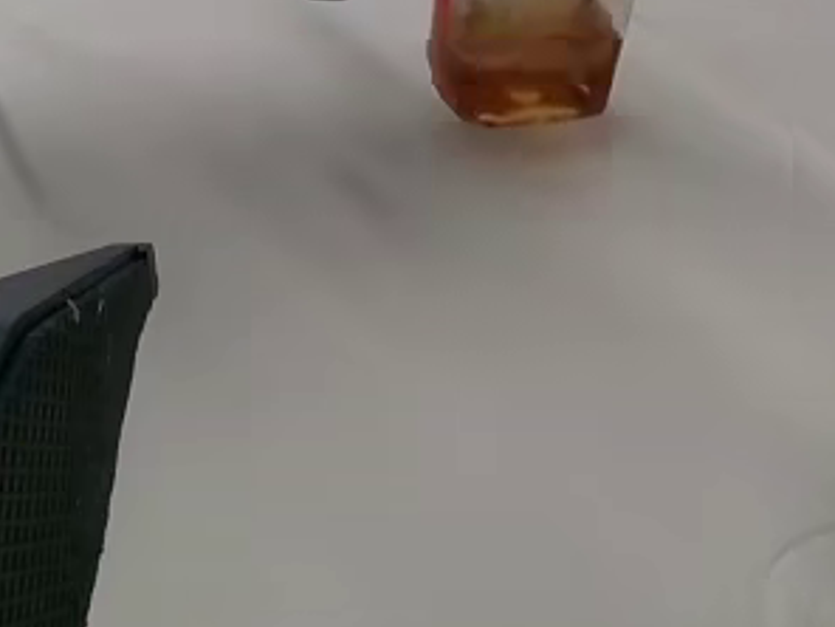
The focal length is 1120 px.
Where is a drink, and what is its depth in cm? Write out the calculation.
Position in the image: (523, 77)
Edges: (433, 66), (618, 47)
Span in the image = sqrt((618 - 433)^2 + (66 - 47)^2) = 186 px
Physical span ≈ 6.1 cm
Distance from the camera = focal length * physical span / span in the image = 1120 * 6.1 / 186 = 36.7 cm
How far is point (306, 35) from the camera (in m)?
0.403
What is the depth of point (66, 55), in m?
0.382
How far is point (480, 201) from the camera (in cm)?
33.6
